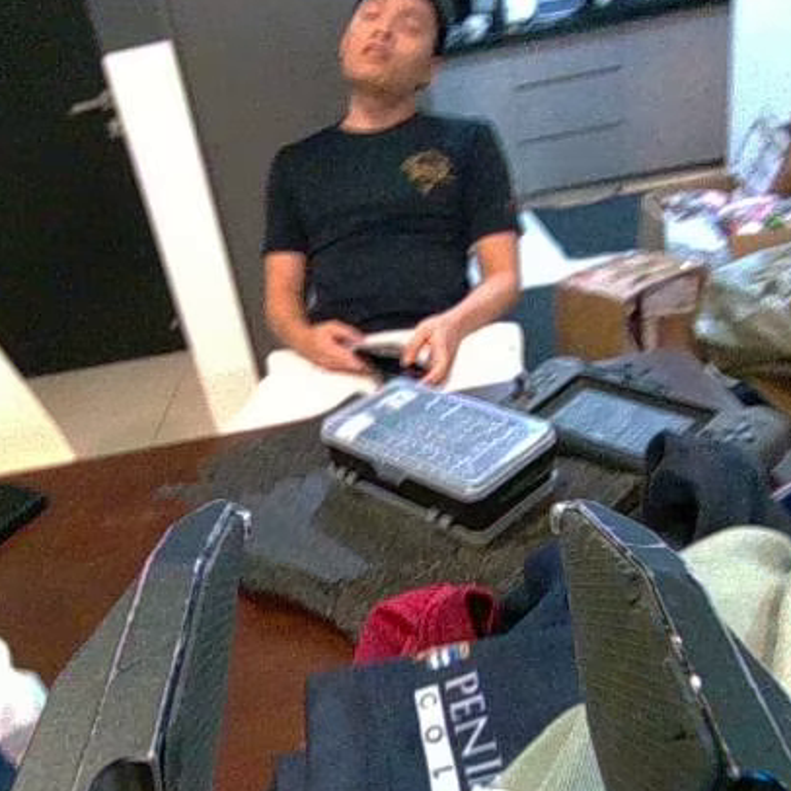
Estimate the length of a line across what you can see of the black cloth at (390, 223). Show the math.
Actual span ≈ 42.0 cm
Opposite edges: (264, 243), (513, 205)
Apparent span = sqrt((513 - 264)^2 + (243 - 205)^2) = 252 px
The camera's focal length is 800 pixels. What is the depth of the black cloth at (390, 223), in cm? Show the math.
Depth = focal length * actual span / apparent span = 800 * 42.0 / 252 = 133.3 cm
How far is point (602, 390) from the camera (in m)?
0.63
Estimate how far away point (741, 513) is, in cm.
24.3
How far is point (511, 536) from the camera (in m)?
0.51
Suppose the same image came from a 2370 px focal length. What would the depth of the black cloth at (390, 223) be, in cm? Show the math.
Depth = focal length * actual span / apparent span = 2370 * 42.0 / 252 = 395.0 cm
